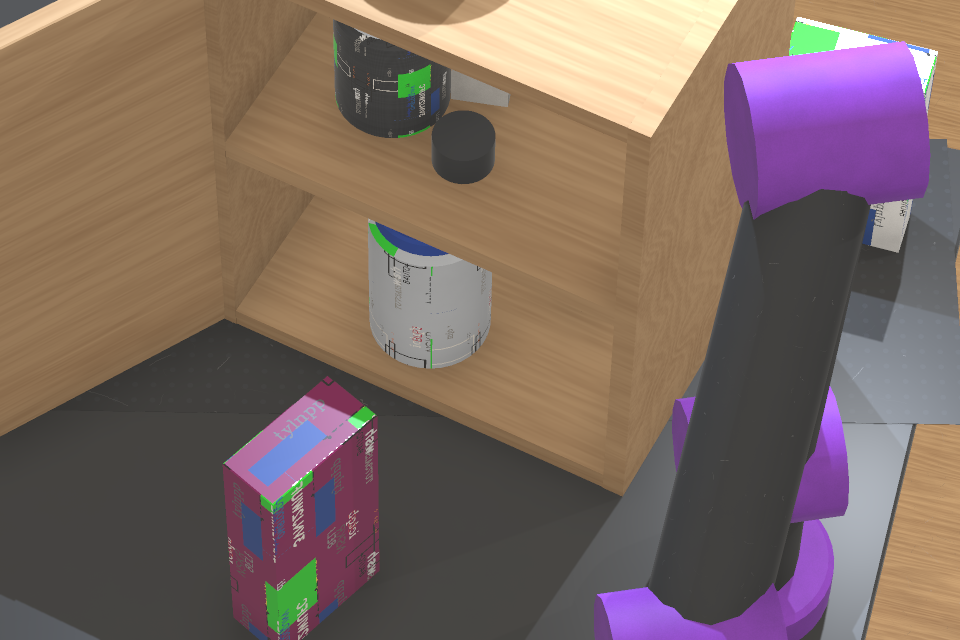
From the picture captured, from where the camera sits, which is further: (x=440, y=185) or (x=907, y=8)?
(x=907, y=8)

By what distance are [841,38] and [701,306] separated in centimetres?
19.9

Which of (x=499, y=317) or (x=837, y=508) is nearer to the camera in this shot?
(x=837, y=508)

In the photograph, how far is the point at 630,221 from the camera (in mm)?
2446

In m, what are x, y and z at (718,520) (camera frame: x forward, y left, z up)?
(2.184, -0.128, -0.107)

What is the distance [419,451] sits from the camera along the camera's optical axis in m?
2.711

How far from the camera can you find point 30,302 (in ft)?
8.579

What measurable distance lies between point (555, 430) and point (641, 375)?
0.404 ft

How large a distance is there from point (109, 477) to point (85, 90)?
32.4 centimetres

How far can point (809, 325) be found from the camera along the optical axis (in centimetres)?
217.4

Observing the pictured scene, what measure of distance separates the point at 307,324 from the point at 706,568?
624 millimetres

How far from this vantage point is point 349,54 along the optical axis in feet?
8.348

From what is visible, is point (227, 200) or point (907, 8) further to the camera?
point (907, 8)

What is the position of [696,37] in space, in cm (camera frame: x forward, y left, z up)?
(241.4, -12.8, 16.7)

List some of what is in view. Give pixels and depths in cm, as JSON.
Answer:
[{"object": "box", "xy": [303, 513], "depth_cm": 251.0}]

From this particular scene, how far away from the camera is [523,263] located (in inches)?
100.39

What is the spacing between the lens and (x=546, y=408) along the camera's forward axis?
8.902 feet

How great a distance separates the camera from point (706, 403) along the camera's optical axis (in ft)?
7.193
